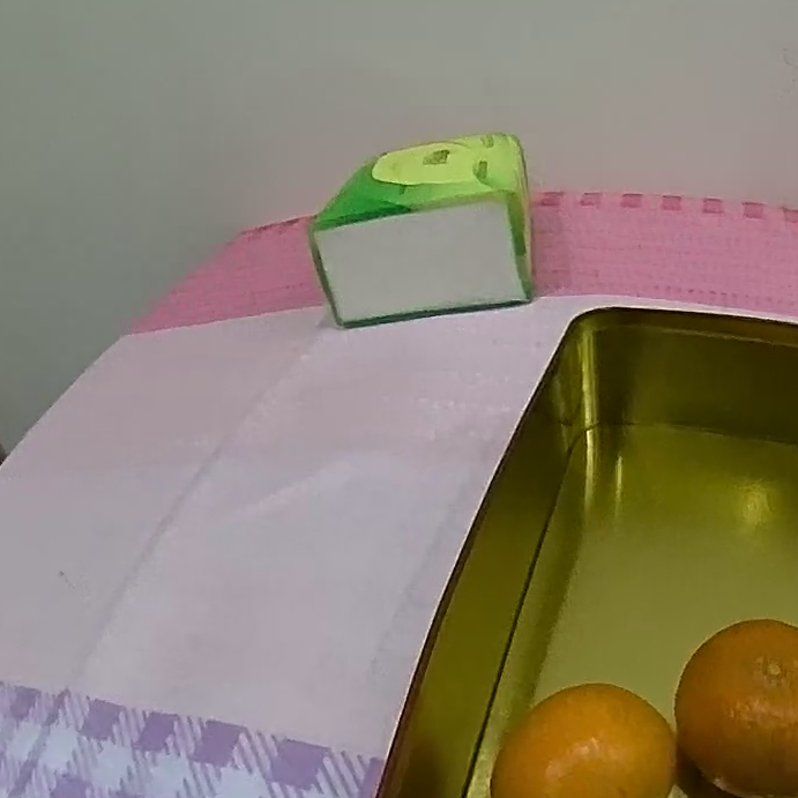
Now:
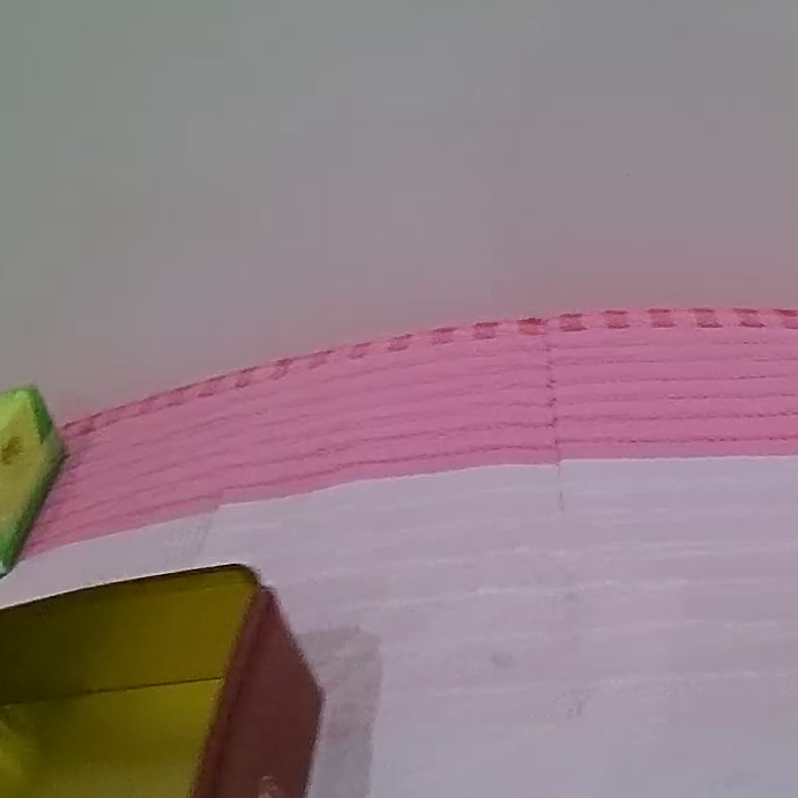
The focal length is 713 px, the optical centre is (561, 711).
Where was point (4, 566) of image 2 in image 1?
[524, 296]
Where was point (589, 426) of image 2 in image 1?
out of view
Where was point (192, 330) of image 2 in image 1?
[700, 149]
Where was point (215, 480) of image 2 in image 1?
[796, 295]
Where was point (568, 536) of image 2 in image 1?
out of view
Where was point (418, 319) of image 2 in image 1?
out of view
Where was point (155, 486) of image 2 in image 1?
[713, 277]
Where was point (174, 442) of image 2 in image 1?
[704, 244]
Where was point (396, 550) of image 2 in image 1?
out of view
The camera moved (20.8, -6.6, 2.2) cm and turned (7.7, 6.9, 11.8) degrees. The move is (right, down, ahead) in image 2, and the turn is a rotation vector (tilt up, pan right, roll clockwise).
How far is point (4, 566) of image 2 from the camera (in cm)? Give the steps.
Match in image 1: (524, 296)
Lens distortion: too large to triangulate
Depth ≈ 28.8 cm
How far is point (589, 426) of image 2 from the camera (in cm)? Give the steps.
Match in image 1: out of view, so can't triangulate
Depth ≈ 29.6 cm
